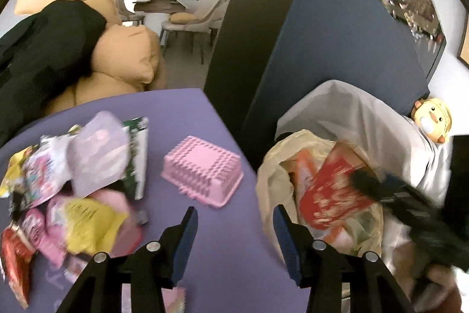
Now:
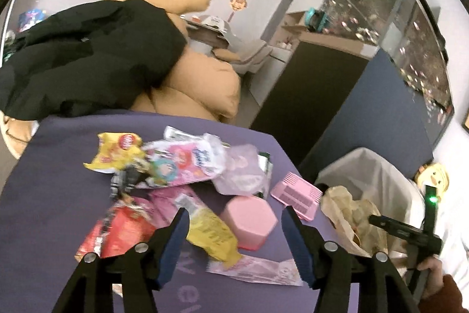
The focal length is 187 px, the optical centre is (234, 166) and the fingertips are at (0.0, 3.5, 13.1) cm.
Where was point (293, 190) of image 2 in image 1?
[181, 165]
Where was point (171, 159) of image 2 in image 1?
[36, 175]
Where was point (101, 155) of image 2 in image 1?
[4, 181]
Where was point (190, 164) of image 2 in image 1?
[44, 179]
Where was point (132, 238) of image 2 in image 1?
[12, 260]
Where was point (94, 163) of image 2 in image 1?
[0, 190]
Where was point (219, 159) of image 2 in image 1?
[60, 166]
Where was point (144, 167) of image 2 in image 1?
[21, 189]
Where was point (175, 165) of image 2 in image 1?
[37, 181]
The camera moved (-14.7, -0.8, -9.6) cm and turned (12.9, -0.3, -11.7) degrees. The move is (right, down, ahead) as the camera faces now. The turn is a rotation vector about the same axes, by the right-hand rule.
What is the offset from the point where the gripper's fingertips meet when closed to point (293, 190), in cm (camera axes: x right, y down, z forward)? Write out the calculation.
Same point in image 1: (181, 165)
Lens distortion: small
With the camera's turn undone = (181, 165) rotated by (-12.9, 0.3, 11.7) degrees = (178, 196)
Disparity in x = 178 - 293 = -115 px
Pixels from centre = 178 - 234 = -56 px
Depth = (focal length * move right - pixels from centre * move ahead) / disparity = (187 * (-14.7) - (-56) * (-9.6)) / (-115) = (-2748.9 - 537.6) / (-115) = -3286.5 / (-115) = 28.6 cm
Right of the camera ~ 9.4 cm
Down from the camera ~ 3.8 cm
From the fingertips = (right, down, depth) - fingertips = (9.4, 3.8, 28.6) - (0.0, 3.5, 13.1) = (9.4, 0.3, 15.5) cm
If I closed now, would that point be between the fingertips? no
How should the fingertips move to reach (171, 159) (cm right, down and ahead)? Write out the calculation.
Same point in image 1: (36, 175)
Lens distortion: too large to triangulate
Depth ~ 21.7 cm
Right of the camera ~ -7.5 cm
Down from the camera ~ -0.8 cm
From the fingertips = (right, down, depth) - fingertips = (-7.5, -0.8, 21.7) - (0.0, 3.5, 13.1) = (-7.5, -4.3, 8.6) cm
If I closed now, would that point be between the fingertips? no
